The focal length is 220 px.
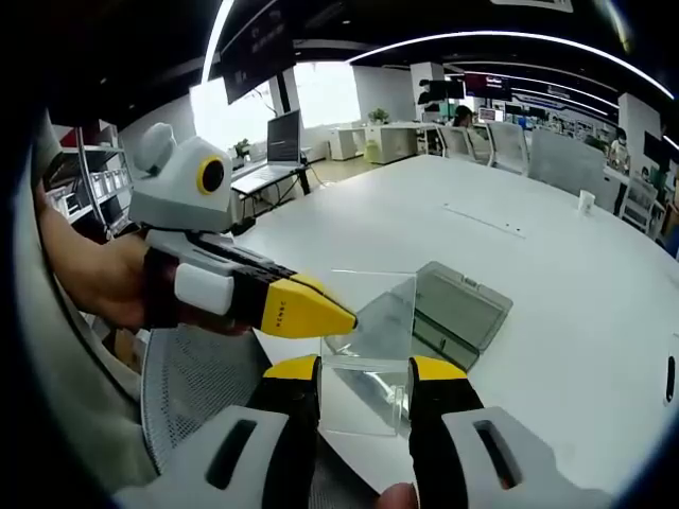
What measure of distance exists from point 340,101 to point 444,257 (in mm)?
5327

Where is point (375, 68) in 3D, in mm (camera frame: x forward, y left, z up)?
(4219, -446, 4903)

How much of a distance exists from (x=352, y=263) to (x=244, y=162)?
2.520m

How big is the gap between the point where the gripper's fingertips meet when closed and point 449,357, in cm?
18.9

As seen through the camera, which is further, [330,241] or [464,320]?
[330,241]

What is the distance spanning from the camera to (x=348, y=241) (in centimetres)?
53.0

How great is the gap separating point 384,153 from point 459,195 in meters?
3.550

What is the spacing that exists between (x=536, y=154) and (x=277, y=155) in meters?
1.307

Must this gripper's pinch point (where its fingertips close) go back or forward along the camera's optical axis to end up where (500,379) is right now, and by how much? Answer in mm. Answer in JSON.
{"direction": "forward", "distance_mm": 89}

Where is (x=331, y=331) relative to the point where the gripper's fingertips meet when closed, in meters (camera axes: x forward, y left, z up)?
(-0.017, 0.025, 0.017)

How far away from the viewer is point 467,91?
6.676 feet

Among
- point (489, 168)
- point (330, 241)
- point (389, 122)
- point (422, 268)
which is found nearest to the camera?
point (422, 268)

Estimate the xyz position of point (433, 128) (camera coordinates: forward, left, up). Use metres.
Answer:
(3.136, -1.262, 2.161)

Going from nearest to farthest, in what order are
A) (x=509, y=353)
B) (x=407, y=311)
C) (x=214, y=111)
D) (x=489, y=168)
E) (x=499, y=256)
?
(x=407, y=311) < (x=509, y=353) < (x=499, y=256) < (x=489, y=168) < (x=214, y=111)

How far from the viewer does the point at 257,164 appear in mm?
2080

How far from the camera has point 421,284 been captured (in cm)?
35.0

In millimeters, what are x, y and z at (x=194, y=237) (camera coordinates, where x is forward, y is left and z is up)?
(118, 107, 14)

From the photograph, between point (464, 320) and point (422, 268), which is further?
point (422, 268)

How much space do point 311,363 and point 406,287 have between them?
6.7cm

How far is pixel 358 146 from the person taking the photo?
15.015ft

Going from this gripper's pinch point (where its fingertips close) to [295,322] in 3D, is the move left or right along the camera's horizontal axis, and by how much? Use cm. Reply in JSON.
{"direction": "left", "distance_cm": 4.1}

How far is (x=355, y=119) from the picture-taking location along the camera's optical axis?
4.663m

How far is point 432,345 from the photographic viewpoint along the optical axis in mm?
280

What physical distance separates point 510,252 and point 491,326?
23.4cm

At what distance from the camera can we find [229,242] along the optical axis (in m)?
0.148

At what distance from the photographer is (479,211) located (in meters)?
0.570

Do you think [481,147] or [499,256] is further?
[481,147]
